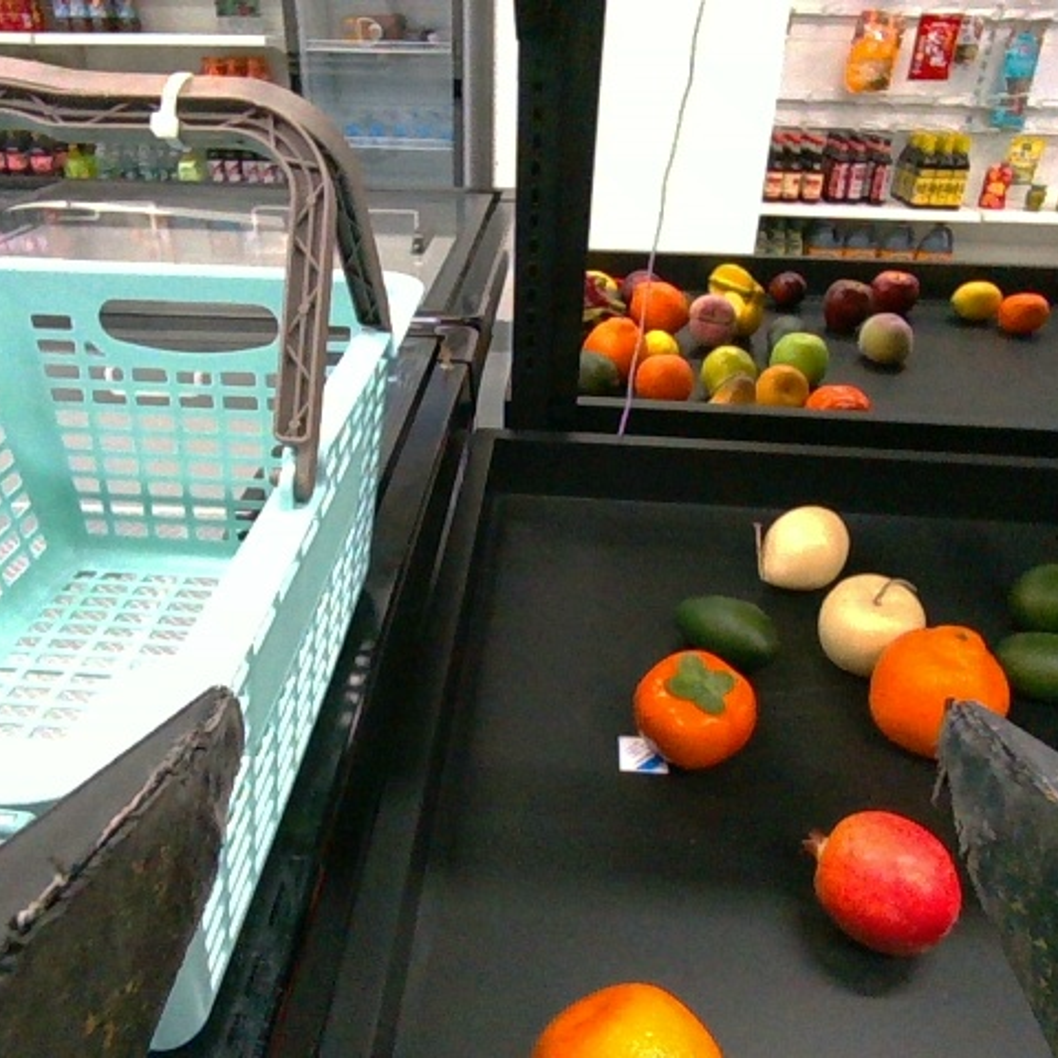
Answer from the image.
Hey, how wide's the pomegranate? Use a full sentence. The real-world width of the pomegranate is close to 7.9 centimetres.
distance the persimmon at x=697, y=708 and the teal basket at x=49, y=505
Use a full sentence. The distance from the persimmon to the teal basket is 45.0 centimetres.
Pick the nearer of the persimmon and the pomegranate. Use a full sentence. Looking at the persimmon and the pomegranate, the camera sits closer to the pomegranate.
